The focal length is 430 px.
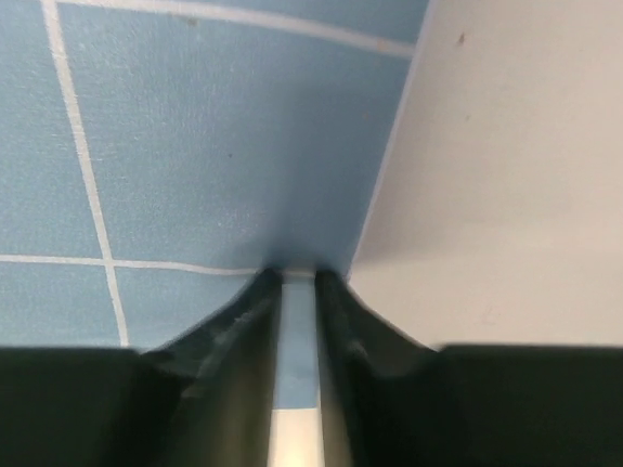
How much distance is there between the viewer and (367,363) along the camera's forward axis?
68 mm

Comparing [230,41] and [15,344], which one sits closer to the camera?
[230,41]

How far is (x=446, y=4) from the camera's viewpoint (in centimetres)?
10.2

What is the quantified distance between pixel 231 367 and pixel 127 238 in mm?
79

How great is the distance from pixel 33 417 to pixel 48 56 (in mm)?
98

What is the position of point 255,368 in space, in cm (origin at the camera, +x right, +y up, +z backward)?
(-1.4, -3.4, -10.7)

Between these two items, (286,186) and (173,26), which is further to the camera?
(286,186)

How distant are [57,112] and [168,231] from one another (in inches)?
1.83

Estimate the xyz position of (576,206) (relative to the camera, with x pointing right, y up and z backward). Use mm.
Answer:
(95, 10, -153)

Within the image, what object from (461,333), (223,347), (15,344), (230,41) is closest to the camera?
(223,347)

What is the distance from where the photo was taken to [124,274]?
14.7 cm

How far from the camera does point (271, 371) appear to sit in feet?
0.458

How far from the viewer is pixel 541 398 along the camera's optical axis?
1.27 inches

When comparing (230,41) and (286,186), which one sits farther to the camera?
(286,186)

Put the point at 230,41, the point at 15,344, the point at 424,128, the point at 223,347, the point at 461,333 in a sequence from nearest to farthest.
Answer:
the point at 223,347, the point at 230,41, the point at 424,128, the point at 15,344, the point at 461,333

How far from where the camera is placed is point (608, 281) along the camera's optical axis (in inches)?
7.30

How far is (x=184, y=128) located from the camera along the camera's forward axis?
11.3 cm

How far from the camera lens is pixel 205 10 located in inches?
3.77

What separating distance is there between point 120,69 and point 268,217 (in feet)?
0.194

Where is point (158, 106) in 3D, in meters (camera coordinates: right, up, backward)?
(-0.040, 0.033, -0.109)

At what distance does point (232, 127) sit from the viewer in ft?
0.375
